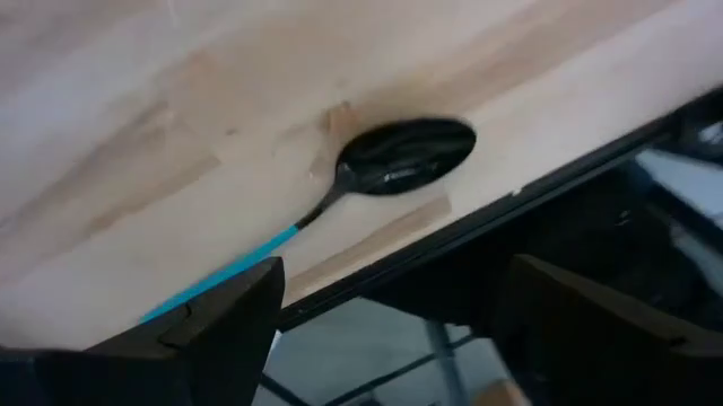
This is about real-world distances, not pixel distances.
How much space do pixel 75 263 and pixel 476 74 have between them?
212mm

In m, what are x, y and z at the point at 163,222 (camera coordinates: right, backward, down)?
(-0.097, -0.175, 0.008)

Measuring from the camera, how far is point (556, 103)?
0.621ft

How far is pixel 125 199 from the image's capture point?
0.536ft

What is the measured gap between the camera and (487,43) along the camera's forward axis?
0.528ft

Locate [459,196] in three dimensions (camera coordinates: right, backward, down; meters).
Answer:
(0.055, -0.212, -0.006)

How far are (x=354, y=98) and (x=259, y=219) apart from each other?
0.255ft

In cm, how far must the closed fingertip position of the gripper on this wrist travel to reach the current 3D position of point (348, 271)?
12.1

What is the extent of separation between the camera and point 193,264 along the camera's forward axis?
19.4 centimetres

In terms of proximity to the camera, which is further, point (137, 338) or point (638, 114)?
point (638, 114)

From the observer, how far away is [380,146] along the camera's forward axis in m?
0.169

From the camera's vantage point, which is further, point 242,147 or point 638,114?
point 638,114

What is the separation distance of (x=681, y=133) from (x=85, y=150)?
1.019ft

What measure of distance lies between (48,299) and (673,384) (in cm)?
24.7

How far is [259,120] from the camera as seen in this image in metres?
0.157

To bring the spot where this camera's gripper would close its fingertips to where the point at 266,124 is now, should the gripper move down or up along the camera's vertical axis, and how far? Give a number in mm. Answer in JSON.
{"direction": "up", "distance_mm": 55}

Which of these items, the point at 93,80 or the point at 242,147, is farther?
the point at 242,147

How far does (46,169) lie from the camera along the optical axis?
5.81 inches

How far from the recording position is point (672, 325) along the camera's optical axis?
6.4 cm

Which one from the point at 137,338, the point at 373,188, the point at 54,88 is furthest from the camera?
the point at 373,188

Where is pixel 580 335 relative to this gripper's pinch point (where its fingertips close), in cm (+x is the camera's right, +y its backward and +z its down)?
(3.6, 3.2, 0.8)

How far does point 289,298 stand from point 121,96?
142 millimetres

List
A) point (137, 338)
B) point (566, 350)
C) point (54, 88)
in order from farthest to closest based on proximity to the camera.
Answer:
1. point (54, 88)
2. point (566, 350)
3. point (137, 338)

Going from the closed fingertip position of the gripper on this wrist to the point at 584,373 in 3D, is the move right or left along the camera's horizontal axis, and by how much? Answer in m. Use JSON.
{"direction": "right", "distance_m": 0.036}

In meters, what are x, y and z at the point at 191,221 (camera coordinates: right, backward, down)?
(-0.085, -0.178, 0.007)

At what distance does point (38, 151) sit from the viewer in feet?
0.469

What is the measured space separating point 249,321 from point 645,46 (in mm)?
222
